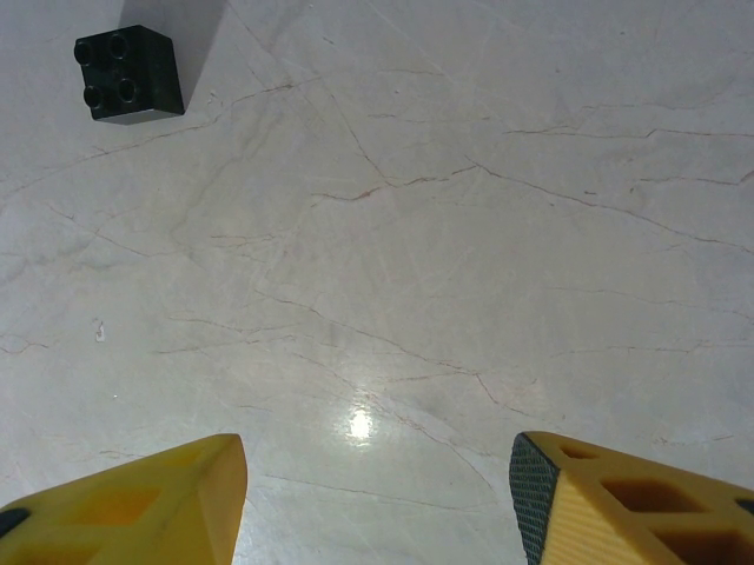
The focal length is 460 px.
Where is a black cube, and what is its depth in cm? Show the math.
Position in the image: (132, 87)
Edges: (85, 83), (176, 66)
Size in the image = sqrt((176 - 85)^2 + (83 - 66)^2) = 93 px
Actual size ≈ 3.6 cm
Distance from the camera = focal length * actual size / size in the image = 460 * 3.6 / 93 = 17.8 cm
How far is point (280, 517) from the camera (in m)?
0.241
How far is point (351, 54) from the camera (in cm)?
18.0
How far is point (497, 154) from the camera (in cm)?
17.6
